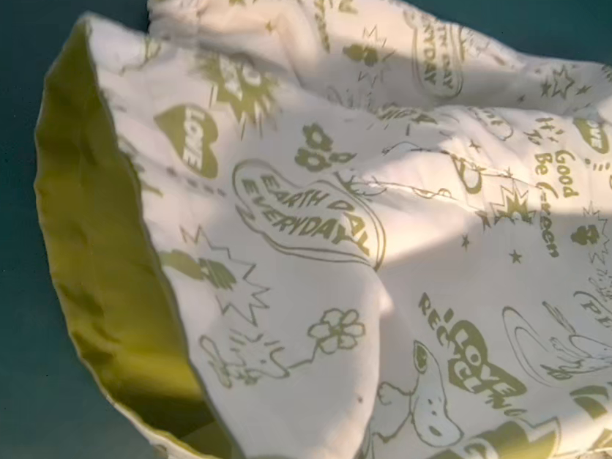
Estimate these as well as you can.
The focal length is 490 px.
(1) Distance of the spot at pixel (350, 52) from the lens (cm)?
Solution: 30.8 centimetres
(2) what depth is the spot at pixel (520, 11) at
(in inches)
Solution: 16.4 inches
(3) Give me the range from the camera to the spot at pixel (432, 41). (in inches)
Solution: 13.1 inches
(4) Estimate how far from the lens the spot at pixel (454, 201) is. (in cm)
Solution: 22.5 centimetres
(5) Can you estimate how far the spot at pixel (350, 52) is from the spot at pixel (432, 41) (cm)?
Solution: 6.4 centimetres
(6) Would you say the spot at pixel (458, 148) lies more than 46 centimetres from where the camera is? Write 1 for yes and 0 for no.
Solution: 0
